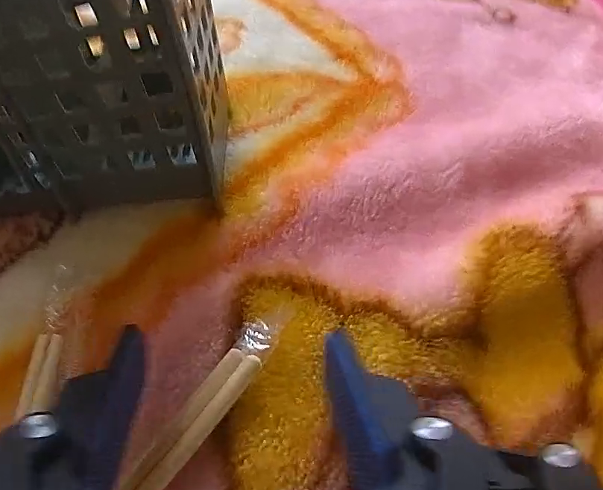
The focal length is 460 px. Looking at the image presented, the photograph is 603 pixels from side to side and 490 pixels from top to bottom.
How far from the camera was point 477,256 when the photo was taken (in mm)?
137

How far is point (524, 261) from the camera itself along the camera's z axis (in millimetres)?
132

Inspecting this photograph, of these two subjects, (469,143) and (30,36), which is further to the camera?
(469,143)

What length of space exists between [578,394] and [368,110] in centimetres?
13.7

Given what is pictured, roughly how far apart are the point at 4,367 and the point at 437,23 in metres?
0.27

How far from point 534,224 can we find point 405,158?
5.5 cm

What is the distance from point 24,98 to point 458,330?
147 millimetres

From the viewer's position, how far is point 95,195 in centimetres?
15.8

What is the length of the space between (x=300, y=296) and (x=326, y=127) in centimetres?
7.7

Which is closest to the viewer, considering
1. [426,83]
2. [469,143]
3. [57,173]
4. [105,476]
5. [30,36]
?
[105,476]

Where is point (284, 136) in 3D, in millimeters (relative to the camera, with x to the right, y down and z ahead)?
(-6, -44, 181)

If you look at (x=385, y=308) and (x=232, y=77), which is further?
(x=232, y=77)

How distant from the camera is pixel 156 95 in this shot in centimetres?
12.4

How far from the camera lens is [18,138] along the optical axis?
0.13m

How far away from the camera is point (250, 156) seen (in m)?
0.17

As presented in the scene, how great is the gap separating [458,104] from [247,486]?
17.0 centimetres

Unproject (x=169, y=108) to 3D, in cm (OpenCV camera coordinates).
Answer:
(-3.8, -4.1, 12.8)

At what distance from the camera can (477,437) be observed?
0.370 feet

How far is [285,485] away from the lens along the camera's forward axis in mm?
108

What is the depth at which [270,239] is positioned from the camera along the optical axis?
152mm

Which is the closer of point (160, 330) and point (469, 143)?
point (160, 330)

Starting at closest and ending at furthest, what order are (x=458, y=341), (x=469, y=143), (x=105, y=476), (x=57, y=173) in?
1. (x=105, y=476)
2. (x=458, y=341)
3. (x=57, y=173)
4. (x=469, y=143)

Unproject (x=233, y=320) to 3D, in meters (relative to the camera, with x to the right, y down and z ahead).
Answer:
(-0.020, 0.023, 0.136)
